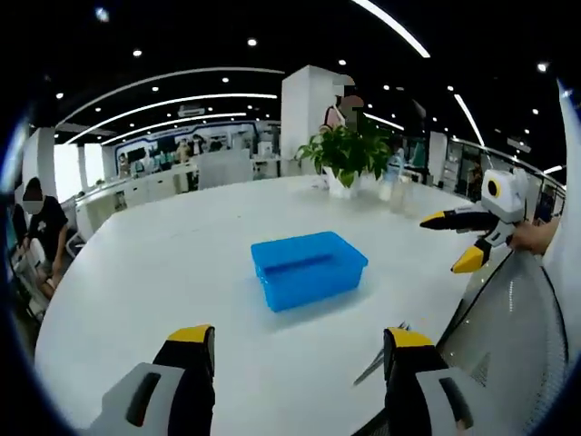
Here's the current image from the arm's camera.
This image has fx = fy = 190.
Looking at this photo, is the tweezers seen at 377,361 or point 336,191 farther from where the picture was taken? point 336,191
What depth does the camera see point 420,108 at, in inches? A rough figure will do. 50 inches
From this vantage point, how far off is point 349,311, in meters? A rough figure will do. 0.27 meters
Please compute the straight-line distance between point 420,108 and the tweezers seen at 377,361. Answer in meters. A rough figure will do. 2.05 meters
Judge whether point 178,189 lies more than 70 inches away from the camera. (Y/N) Y
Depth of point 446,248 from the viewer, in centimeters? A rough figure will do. 45 centimeters
